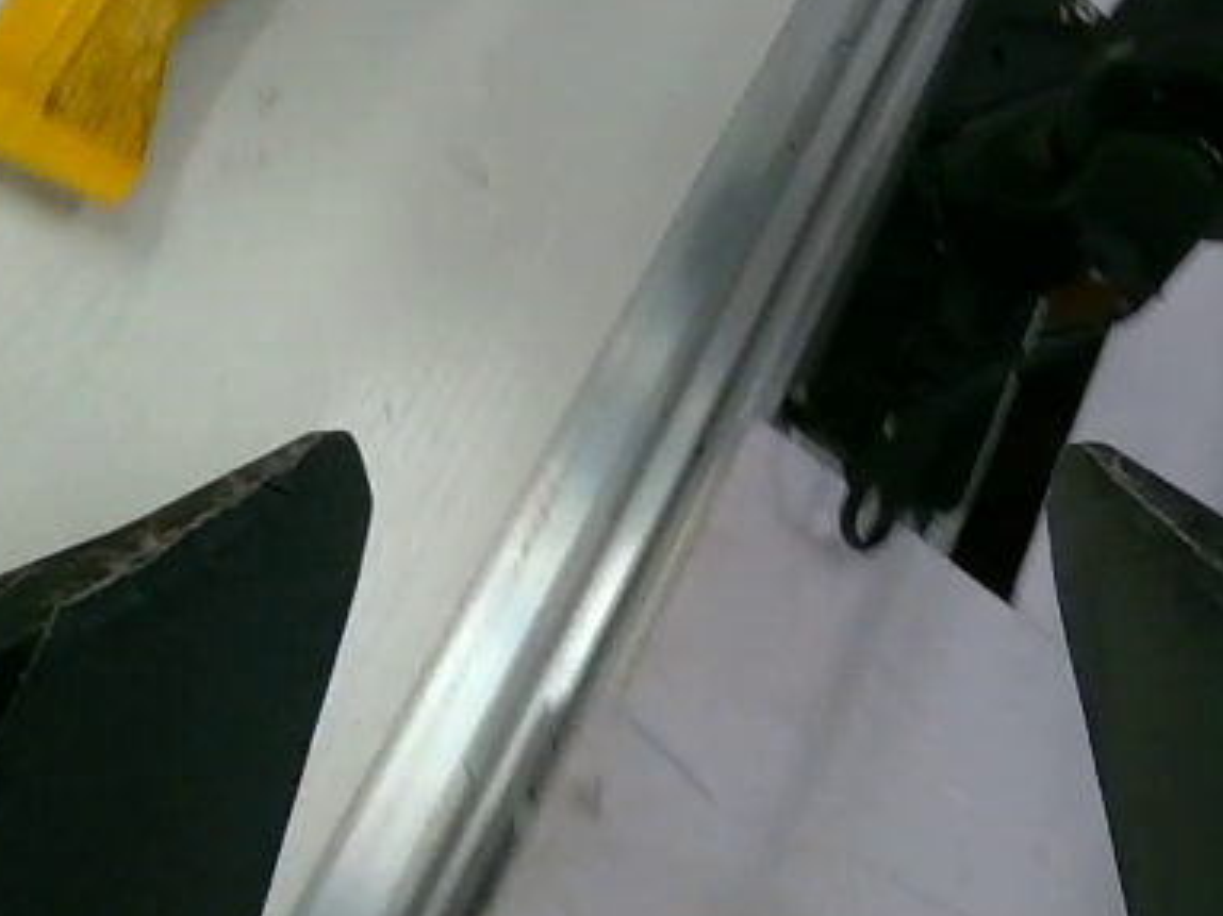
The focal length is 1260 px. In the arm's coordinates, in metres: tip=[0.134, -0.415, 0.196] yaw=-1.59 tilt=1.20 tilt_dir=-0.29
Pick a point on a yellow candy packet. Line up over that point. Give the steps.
Yellow candy packet: at (20, 30)
Where the gripper would land: (296, 538)
Offset right in the picture: about -0.070 m
Offset up in the picture: about 0.099 m
Picture right, in the arm's axes = (cos(yaw), sin(yaw)) = (cos(-1.59), sin(-1.59)) = (-0.019, -1.000)
Picture up, in the arm's axes = (-sin(yaw), cos(yaw)) = (1.000, -0.019)
Move = offset right * picture right + offset up * picture up = -0.070 * (-0.019, -1.000) + 0.099 * (1.000, -0.019) = (0.100, 0.068) m
Goal = tip + move = (0.134, -0.415) + (0.100, 0.068) = (0.234, -0.347) m
Length of the move = sqrt(0.100^2 + 0.068^2) = 0.121 m
Lined up before moving (within 0.02 m)? 0.121 >= 0.02, so no
